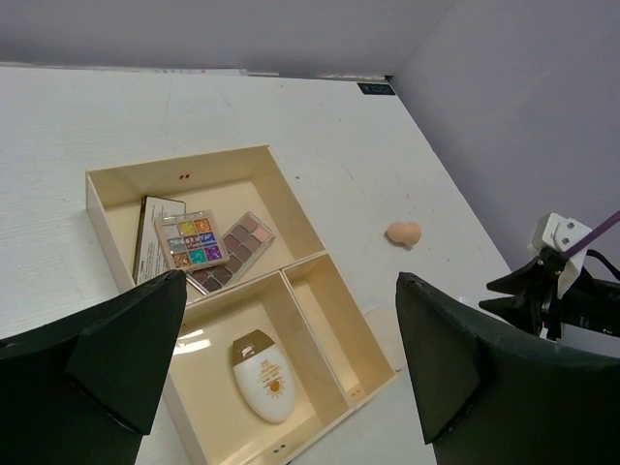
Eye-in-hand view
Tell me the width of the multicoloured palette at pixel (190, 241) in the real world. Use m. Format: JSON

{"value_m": 0.068}

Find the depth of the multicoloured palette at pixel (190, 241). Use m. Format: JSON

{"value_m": 0.447}

